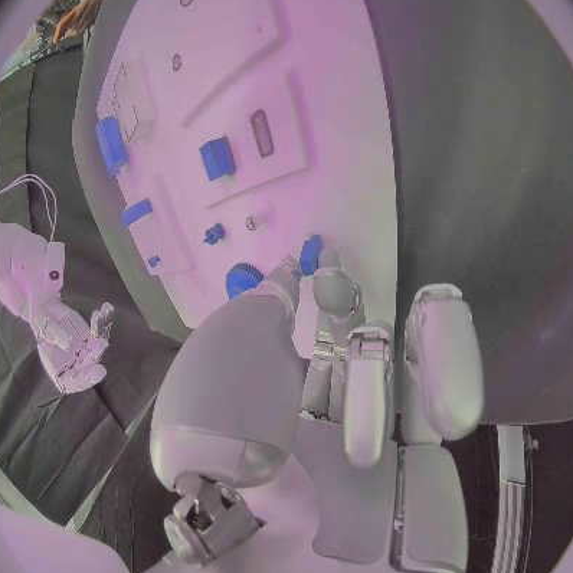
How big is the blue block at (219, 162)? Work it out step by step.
True span ≈ 2.1 cm
Edges: (212, 141), (223, 174)
Apparent span = sqrt((223 - 212)^2 + (174 - 141)^2) = 35 px
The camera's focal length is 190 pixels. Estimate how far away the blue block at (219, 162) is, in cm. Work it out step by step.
Depth = focal length * true span / apparent span = 190 * 2.1 / 35 = 11.4 cm
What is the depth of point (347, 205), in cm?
11.8
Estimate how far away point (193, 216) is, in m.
0.19
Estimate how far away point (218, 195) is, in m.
0.15
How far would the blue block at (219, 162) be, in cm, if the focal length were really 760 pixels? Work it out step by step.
Depth = focal length * true span / apparent span = 760 * 2.1 / 35 = 45.6 cm
